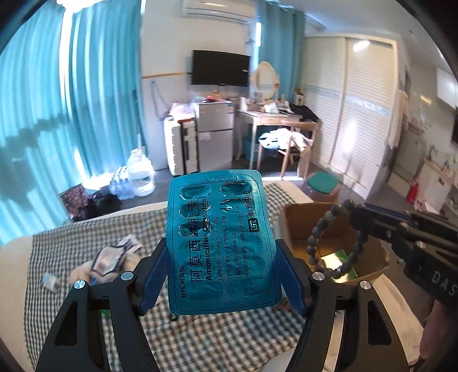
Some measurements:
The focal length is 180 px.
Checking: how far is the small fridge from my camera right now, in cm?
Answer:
174.8 cm
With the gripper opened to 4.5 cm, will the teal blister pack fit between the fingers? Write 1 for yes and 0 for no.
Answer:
0
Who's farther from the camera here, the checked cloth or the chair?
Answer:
the chair
